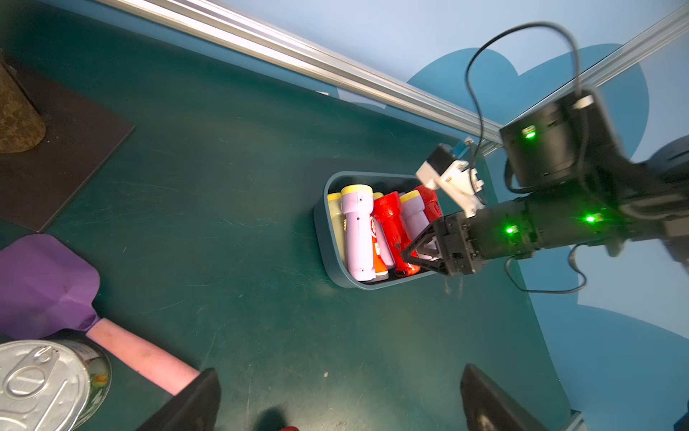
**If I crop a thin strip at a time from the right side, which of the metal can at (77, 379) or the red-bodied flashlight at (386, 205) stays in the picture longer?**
the metal can

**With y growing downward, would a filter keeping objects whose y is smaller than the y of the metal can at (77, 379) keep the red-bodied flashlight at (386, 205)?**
yes

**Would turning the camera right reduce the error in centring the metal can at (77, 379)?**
no

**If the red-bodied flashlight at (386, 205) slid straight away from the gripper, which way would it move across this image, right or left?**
right

